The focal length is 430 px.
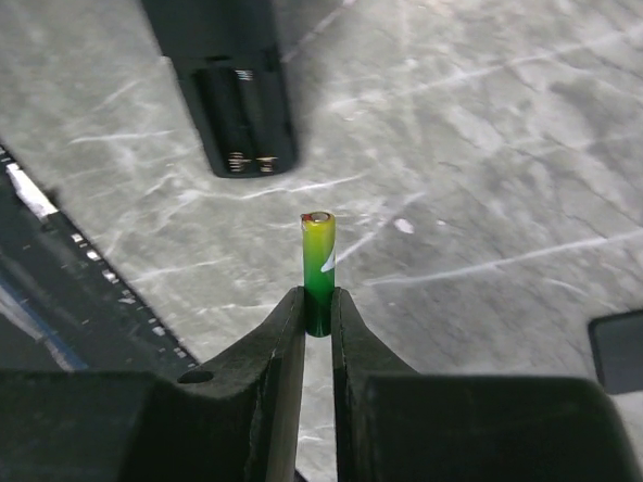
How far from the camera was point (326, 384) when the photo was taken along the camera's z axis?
21.9 centimetres

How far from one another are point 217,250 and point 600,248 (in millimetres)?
168

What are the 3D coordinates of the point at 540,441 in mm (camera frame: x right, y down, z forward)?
(16, 14, 30)

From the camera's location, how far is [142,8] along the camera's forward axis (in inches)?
4.95

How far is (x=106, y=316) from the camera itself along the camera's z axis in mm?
233

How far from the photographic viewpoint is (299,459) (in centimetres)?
24.0

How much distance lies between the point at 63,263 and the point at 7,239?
3.3cm

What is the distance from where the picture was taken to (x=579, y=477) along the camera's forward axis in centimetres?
2.8

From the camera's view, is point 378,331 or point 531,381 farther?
point 378,331

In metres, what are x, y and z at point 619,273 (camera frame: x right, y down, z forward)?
(0.123, 0.013, 0.172)

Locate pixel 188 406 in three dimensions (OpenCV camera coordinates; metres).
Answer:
(-0.013, 0.017, 0.043)

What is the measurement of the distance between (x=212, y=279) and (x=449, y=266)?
113 mm

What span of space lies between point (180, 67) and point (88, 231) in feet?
0.390

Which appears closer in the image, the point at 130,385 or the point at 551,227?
the point at 130,385

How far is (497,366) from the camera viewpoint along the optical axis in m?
0.196

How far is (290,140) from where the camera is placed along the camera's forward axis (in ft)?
0.548

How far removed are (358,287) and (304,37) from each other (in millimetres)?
108

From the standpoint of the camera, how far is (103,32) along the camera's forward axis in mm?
184

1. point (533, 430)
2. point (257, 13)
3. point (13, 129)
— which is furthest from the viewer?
point (13, 129)

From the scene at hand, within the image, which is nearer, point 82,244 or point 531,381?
point 531,381

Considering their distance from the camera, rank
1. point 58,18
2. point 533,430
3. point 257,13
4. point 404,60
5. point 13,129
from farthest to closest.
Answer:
point 13,129
point 58,18
point 404,60
point 257,13
point 533,430

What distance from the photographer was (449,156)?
171mm
